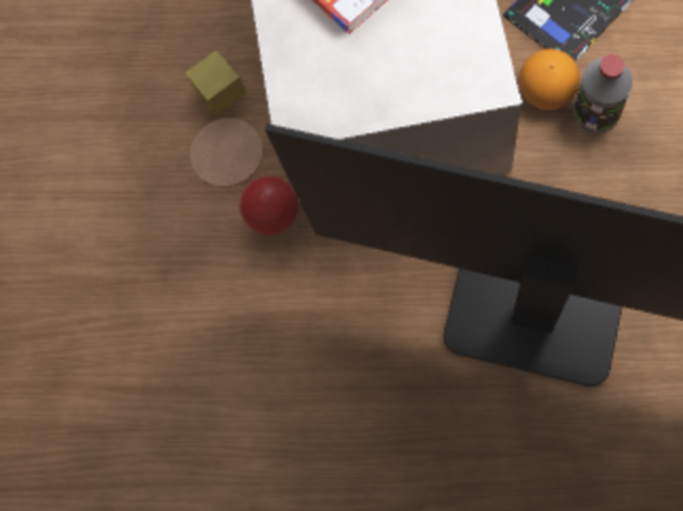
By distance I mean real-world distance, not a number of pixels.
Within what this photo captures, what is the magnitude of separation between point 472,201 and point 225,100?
0.586 meters

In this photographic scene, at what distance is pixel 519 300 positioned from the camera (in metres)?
1.203

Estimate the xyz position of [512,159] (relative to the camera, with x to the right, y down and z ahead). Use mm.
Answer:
(228, -128, 1355)

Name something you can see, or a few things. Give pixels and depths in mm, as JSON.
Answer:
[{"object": "coaster", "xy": [227, 153], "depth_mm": 1454}, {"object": "bottle", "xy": [603, 93], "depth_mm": 1294}]

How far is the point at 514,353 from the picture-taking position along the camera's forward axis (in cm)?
133.3

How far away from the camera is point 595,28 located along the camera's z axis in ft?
4.708

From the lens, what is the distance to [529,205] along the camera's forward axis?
0.937 m

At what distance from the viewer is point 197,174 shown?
1.451 metres

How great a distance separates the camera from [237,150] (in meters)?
1.453

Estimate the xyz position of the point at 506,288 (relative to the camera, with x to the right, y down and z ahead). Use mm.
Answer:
(218, 43, 1356)

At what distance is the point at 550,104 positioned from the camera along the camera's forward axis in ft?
4.511

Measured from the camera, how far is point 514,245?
108.0 centimetres
